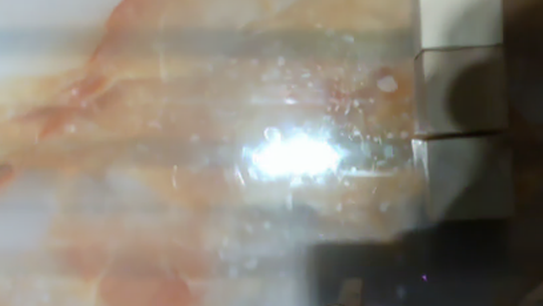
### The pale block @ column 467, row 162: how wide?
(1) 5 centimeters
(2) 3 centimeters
2

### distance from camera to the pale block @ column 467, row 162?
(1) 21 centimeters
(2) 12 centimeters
1

